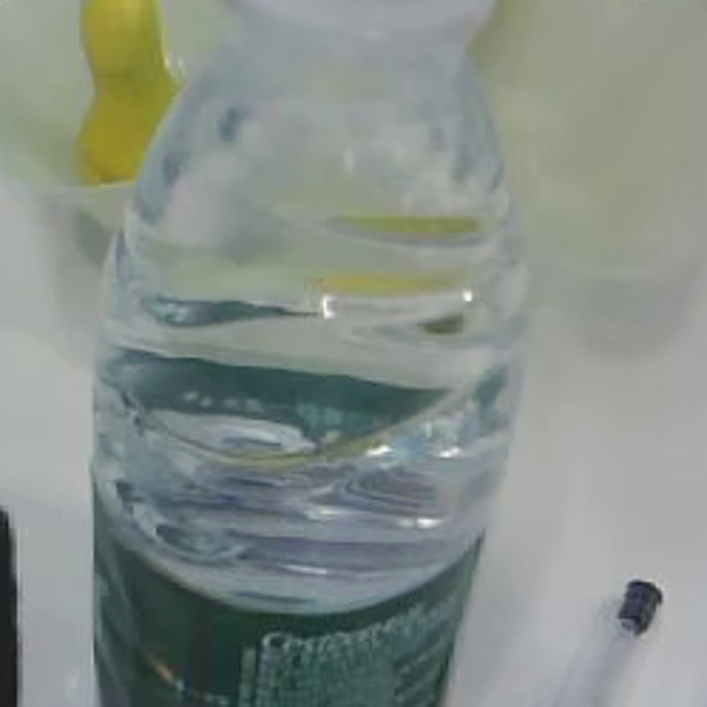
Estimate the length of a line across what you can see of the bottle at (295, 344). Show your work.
Actual size ≈ 5.5 cm
Endpoints: (103, 332), (522, 360)
Size in the image = √((522 − 103)² + (360 − 332)²) = 420 px
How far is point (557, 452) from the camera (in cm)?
32.7
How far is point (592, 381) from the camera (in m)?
0.348
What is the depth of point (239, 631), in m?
0.187
